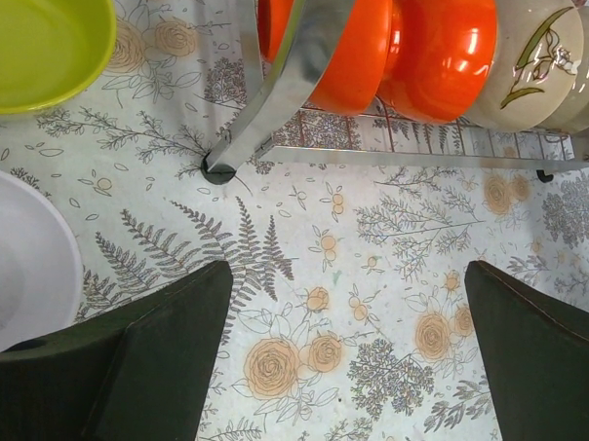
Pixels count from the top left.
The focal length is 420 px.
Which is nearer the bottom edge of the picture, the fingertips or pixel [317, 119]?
the fingertips
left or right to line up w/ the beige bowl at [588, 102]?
right
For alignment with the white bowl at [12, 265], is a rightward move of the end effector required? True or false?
false
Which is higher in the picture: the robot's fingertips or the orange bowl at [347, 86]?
the orange bowl at [347, 86]
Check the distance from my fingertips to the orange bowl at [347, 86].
0.126 m
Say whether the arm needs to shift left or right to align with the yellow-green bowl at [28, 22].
left
